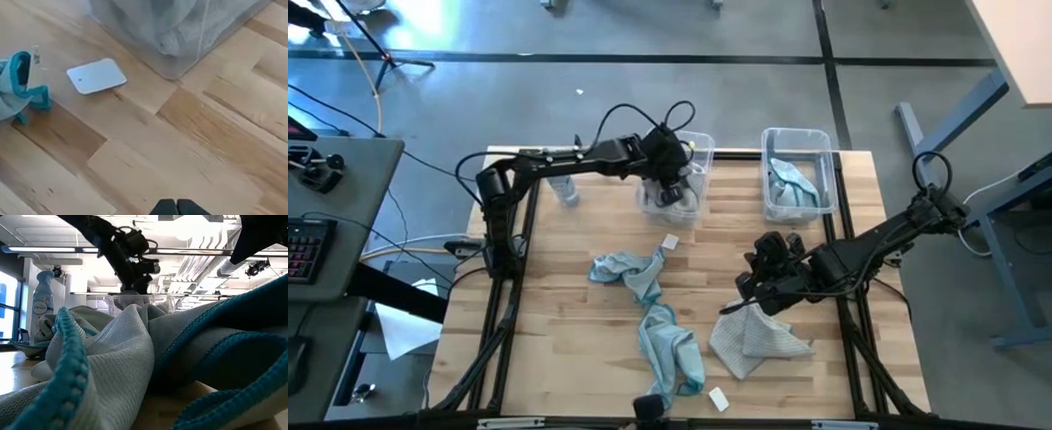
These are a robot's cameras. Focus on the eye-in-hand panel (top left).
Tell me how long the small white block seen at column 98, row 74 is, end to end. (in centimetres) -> That's around 5.0 centimeters.
